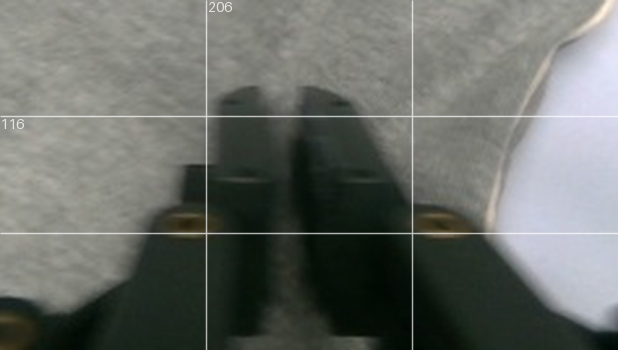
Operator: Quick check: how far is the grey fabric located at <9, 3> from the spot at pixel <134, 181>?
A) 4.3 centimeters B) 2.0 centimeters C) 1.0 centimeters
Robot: A
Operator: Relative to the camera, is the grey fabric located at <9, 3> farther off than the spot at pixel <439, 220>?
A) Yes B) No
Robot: A
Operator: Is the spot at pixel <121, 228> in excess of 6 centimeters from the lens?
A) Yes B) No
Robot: A
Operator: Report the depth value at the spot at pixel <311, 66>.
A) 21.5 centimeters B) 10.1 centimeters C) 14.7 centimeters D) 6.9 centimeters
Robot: B
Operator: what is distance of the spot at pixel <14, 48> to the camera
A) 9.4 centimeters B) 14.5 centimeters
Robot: A
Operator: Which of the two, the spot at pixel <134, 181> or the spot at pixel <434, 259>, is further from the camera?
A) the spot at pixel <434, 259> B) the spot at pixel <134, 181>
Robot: B
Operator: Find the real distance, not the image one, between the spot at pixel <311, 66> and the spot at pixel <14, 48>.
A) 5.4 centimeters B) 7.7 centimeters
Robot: A
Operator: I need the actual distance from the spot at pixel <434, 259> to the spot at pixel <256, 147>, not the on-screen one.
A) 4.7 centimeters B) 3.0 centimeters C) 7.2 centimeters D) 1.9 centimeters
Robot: B
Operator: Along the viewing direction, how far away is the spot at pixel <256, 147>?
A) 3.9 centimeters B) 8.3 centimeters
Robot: B
